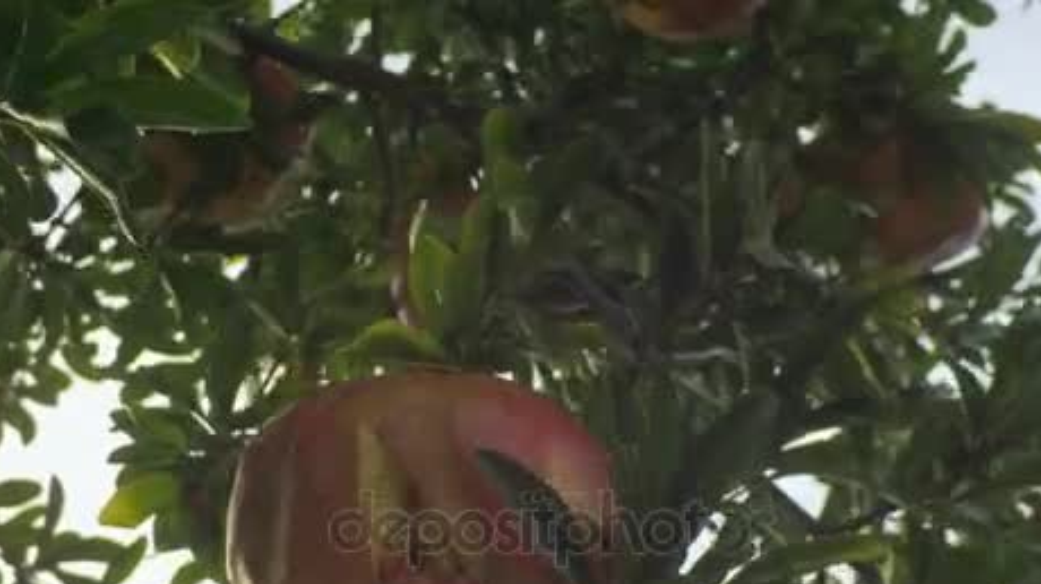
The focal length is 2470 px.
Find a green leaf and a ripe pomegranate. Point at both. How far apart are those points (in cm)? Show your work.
Green leaf: at (159, 102), depth: about 60.9 cm
Ripe pomegranate: at (415, 544), depth: about 61.5 cm
Offset in the image plane: about 12.6 cm
Depth offset = 61.5 - 60.9 = 0.6 cm
Distance = sqrt(offset in the image plane^2 + depth offset^2) = sqrt(12.6^2 + 0.6^2) = 12.6 cm
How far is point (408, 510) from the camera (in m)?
0.617
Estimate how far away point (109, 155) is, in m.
0.609
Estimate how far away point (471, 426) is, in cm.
63.0
